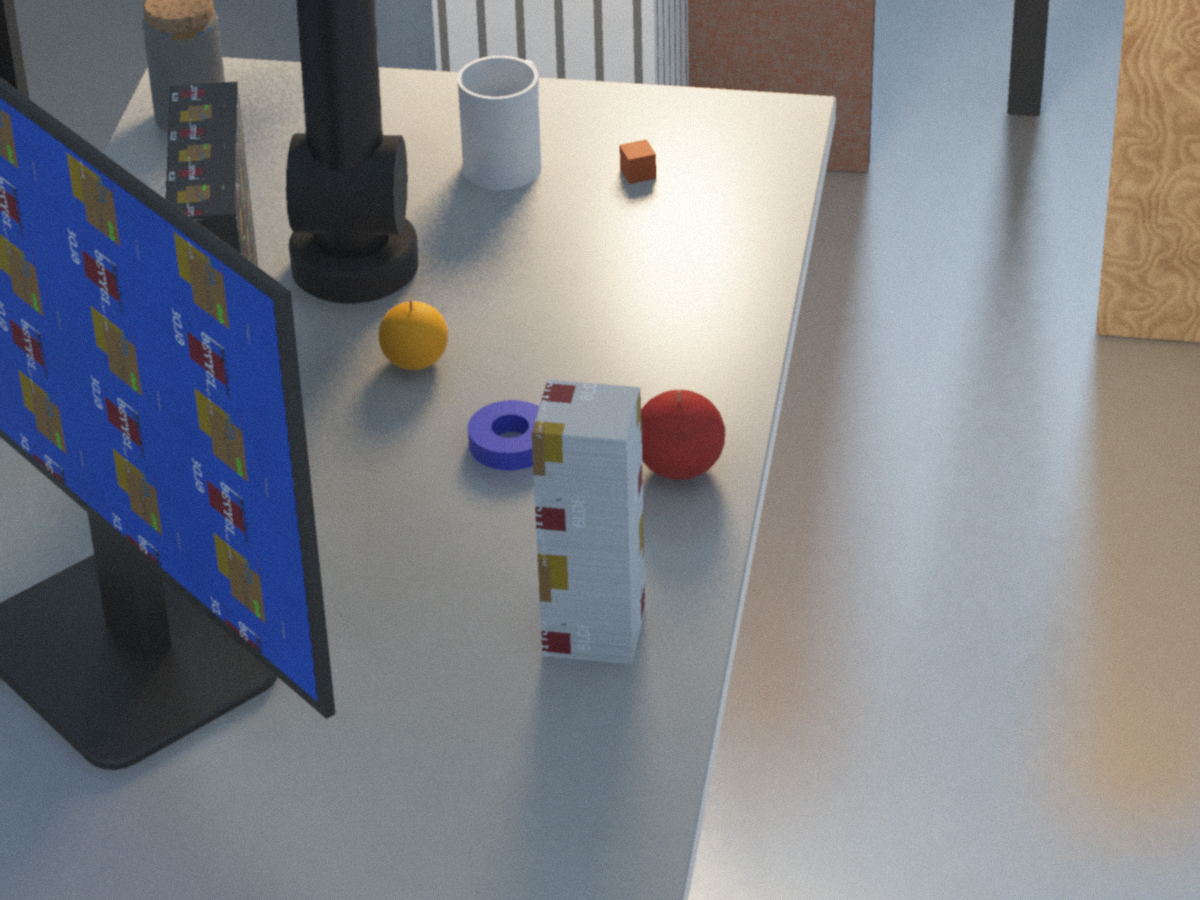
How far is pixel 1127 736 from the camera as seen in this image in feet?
12.145

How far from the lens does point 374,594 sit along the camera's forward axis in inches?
98.68

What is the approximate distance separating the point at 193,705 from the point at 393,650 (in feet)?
0.539

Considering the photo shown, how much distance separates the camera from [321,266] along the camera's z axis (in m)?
2.803

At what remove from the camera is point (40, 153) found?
2.152 meters

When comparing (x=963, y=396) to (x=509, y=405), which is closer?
(x=509, y=405)

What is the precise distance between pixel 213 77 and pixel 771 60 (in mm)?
1673

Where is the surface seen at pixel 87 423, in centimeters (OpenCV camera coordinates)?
(-37.4, -1.9, 229.4)

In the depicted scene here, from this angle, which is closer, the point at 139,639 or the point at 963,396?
the point at 139,639

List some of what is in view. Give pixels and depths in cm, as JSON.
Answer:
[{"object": "mug", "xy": [500, 122], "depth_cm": 290.7}, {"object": "cube", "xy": [638, 161], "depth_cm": 294.3}]

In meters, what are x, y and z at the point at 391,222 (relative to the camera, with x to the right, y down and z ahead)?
(-0.184, -0.201, 2.773)

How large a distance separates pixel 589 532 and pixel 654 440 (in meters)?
0.231

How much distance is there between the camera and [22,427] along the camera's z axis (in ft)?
7.868

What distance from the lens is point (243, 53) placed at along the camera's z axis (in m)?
4.956

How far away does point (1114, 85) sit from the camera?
4818 millimetres

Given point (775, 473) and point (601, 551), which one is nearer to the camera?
point (601, 551)

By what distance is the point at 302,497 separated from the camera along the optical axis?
206.2cm

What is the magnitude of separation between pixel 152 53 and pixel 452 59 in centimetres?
130.0
